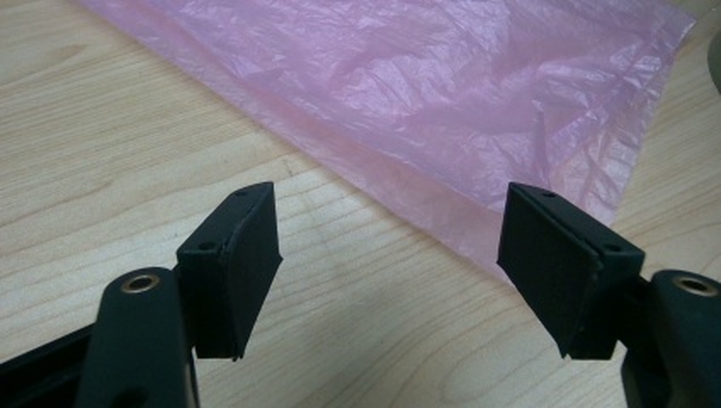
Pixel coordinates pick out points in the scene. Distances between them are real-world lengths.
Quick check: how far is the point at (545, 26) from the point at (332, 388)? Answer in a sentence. The straight-line distance between the point at (545, 26) and the point at (332, 388) is 9.2 inches.
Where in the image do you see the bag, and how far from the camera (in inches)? (441, 94), 7.5 inches
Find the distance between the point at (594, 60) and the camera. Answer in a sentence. The point at (594, 60) has a depth from the camera of 8.3 inches.
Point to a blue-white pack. I don't see any blue-white pack in this image.
